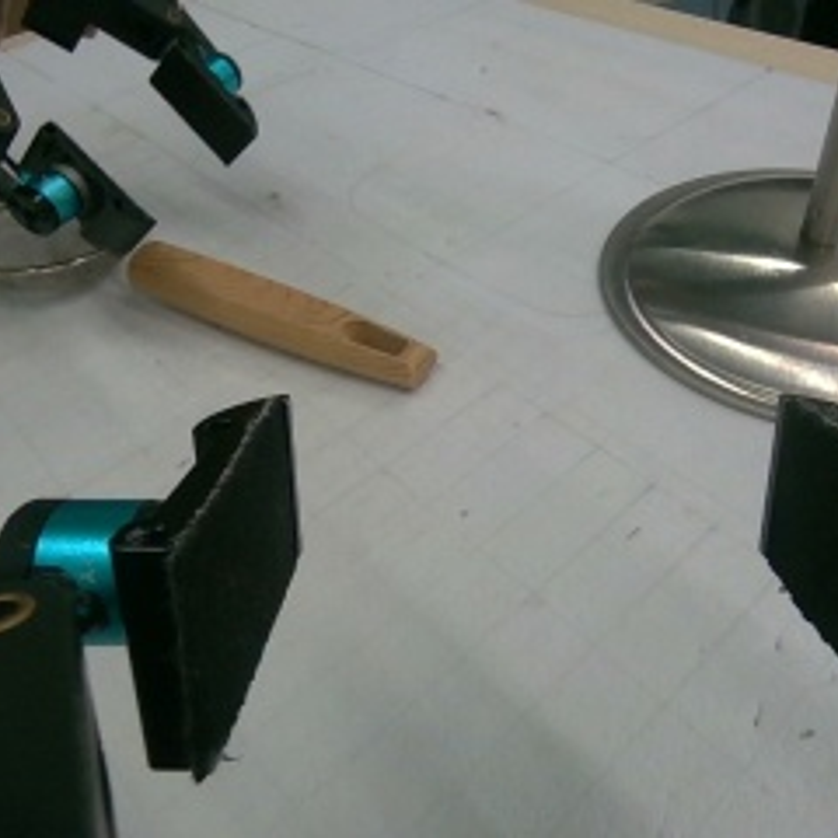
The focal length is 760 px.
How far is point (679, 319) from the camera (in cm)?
24.8
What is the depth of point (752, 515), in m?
0.199
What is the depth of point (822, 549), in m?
0.095
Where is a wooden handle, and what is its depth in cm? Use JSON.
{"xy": [211, 288], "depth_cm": 25.7}
